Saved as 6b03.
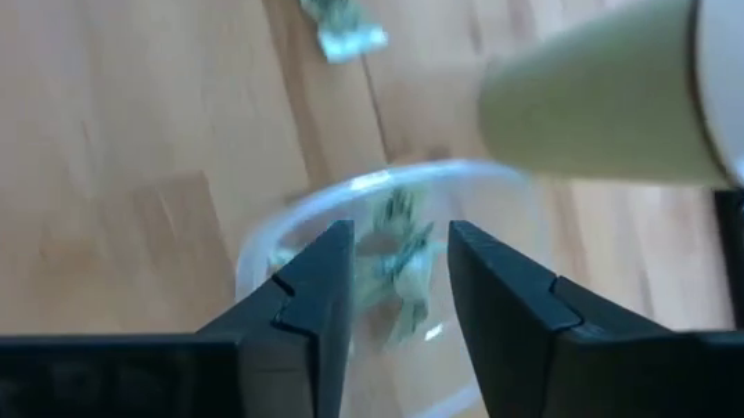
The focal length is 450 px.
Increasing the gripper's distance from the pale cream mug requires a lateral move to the left.
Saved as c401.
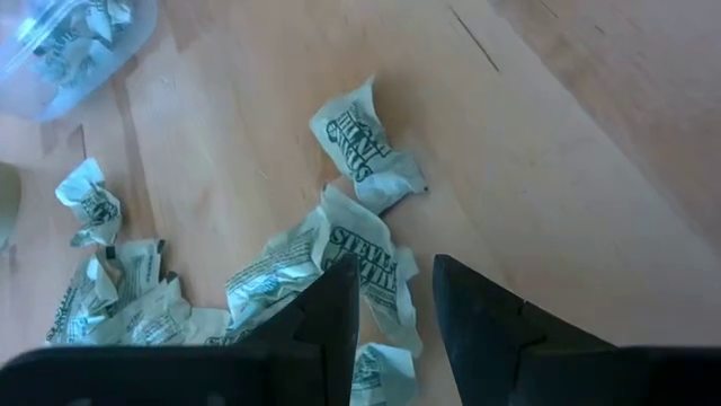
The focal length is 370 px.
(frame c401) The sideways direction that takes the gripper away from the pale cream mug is right.
